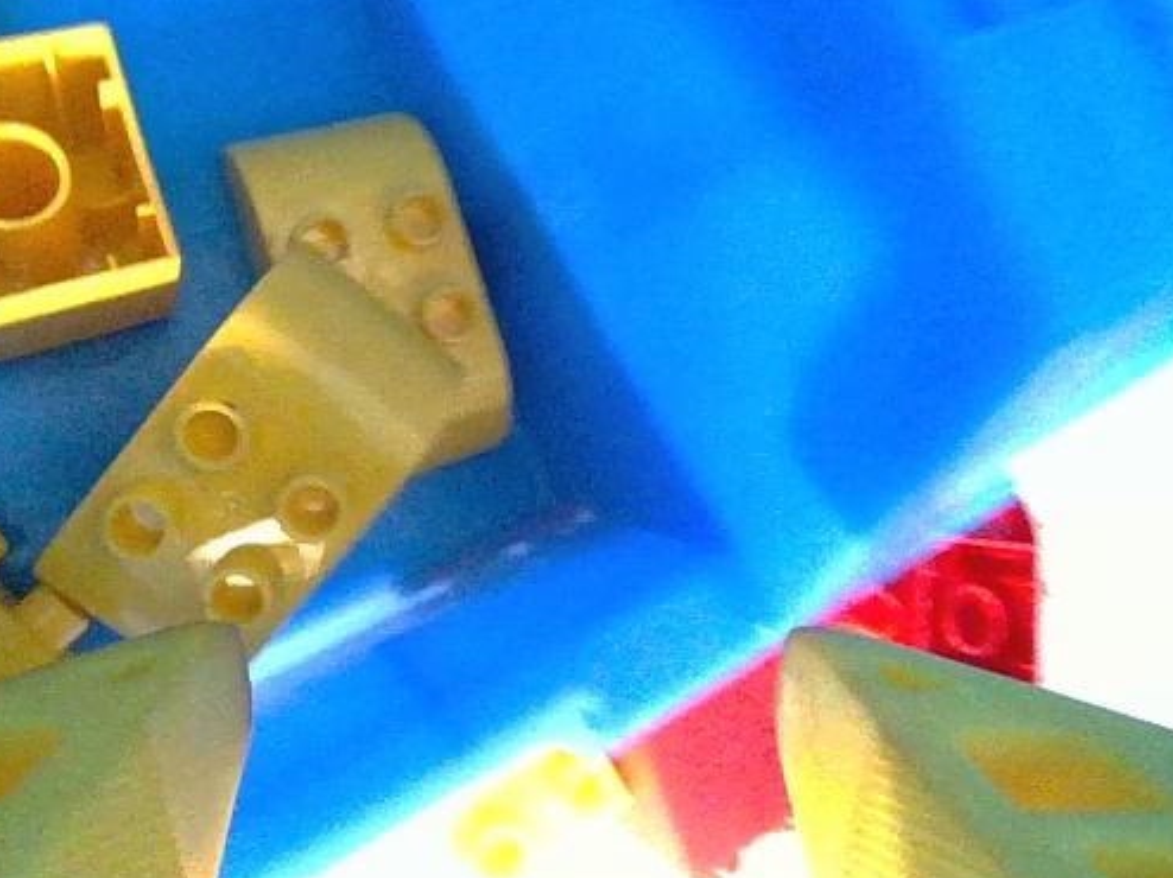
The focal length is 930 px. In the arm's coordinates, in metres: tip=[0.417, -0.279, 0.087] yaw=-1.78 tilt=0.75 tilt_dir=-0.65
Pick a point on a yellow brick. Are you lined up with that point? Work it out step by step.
Yellow brick: at (1, 167)
Spot straight below the gripper: (408, 632)
Error right in the picture: about -0.057 m
Error up in the picture: about 0.060 m
Picture right, in the arm's axes = (cos(yaw), sin(yaw)) = (cos(-1.78), sin(-1.78)) = (-0.208, -0.978)
Picture up, in the arm's axes = (-sin(yaw), cos(yaw)) = (0.978, -0.208)
Move = error right * picture right + error up * picture up = -0.057 * (-0.208, -0.978) + 0.060 * (0.978, -0.208) = (0.071, 0.043) m
Goal = tip + move = (0.417, -0.279) + (0.071, 0.043) = (0.488, -0.236) m
Distance to move = sqrt(0.071^2 + 0.043^2) = 0.083 m
Lined up (within 0.02 m)? 0.083 >= 0.02, so no
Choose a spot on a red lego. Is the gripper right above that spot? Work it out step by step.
Red lego: at (701, 772)
Spot straight below the gripper: (408, 632)
Error right in the picture: about 0.050 m
Error up in the picture: about -0.023 m
Picture right, in the arm's axes = (cos(yaw), sin(yaw)) = (cos(-1.78), sin(-1.78)) = (-0.208, -0.978)
Picture up, in the arm's axes = (-sin(yaw), cos(yaw)) = (0.978, -0.208)
Move = error right * picture right + error up * picture up = 0.050 * (-0.208, -0.978) + (-0.023) * (0.978, -0.208) = (-0.033, -0.044) m
Goal = tip + move = (0.417, -0.279) + (-0.033, -0.044) = (0.384, -0.323) m
Distance to move = sqrt((-0.033)^2 + (-0.044)^2) = 0.055 m
Lined up (within 0.02 m)? 0.055 >= 0.02, so no
